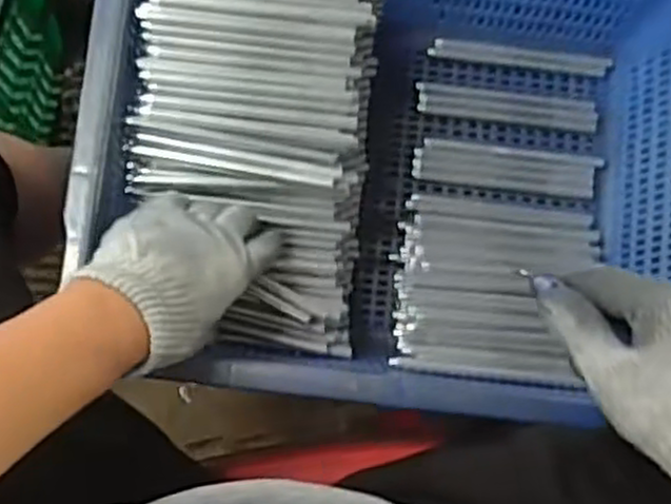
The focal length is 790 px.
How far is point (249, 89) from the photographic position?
550mm

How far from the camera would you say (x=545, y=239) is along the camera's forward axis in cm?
63.1

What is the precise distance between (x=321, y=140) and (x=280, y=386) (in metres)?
0.173

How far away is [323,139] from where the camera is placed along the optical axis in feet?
1.791

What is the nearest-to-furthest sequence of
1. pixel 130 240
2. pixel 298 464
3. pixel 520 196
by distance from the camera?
pixel 130 240
pixel 298 464
pixel 520 196

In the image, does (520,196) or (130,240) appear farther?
(520,196)

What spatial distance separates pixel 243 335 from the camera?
0.538 metres

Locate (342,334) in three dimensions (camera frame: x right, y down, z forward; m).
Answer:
(0.004, 0.060, 0.559)

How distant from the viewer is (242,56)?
550 mm

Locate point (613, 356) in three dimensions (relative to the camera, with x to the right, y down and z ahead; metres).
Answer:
(0.130, 0.050, 0.379)

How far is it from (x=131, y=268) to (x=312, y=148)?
6.80 inches

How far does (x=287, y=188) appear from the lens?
549 mm

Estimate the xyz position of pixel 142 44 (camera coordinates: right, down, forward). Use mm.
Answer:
(-133, -140, 537)

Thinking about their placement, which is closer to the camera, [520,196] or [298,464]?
[298,464]

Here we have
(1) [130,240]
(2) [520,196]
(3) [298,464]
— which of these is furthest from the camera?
(2) [520,196]

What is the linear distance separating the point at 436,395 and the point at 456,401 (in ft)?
0.041

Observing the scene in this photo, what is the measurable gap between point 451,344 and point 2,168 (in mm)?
331

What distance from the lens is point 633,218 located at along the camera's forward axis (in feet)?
2.061

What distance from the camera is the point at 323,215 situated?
55.3 centimetres

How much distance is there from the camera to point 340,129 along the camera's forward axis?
54.5 centimetres

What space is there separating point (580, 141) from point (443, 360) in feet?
0.774

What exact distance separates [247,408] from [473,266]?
0.328 metres
